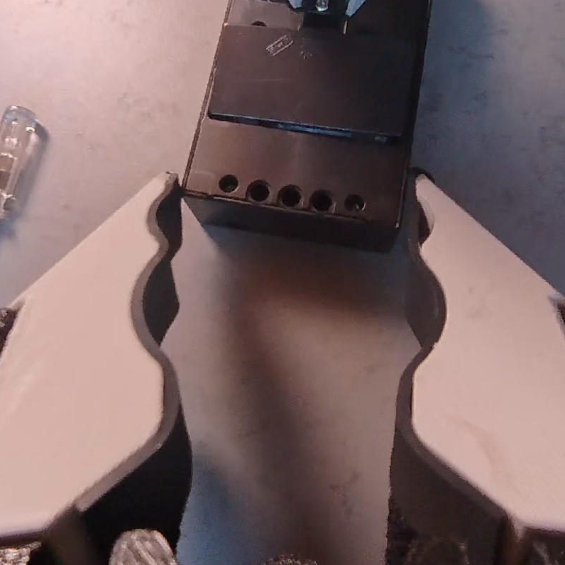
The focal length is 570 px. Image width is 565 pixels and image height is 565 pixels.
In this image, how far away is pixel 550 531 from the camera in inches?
2.49

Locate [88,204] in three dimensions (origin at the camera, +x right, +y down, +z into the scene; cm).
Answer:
(-5.7, -2.4, 17.1)

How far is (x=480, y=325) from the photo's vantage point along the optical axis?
8.9cm

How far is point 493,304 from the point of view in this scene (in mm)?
94

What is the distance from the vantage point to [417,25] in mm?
148

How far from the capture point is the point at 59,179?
0.174 m

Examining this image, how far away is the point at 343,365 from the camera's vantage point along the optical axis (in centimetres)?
15.6

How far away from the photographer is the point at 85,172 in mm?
174

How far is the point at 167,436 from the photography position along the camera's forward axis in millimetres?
74

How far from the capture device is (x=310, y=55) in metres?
0.145
